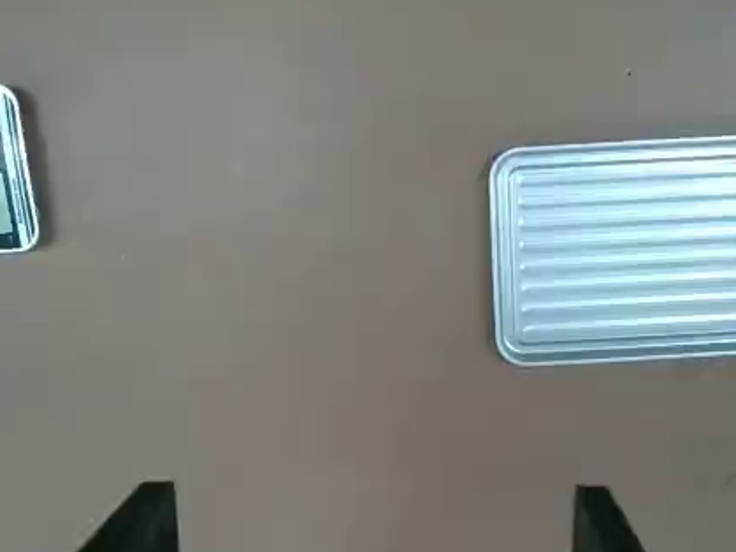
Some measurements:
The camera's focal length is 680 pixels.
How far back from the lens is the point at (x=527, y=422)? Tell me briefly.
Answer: Roughly 639 mm.
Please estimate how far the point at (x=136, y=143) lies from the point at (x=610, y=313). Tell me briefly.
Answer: Estimated: 459 mm.
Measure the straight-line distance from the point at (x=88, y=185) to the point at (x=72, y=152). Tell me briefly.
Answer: About 33 mm, straight-line.
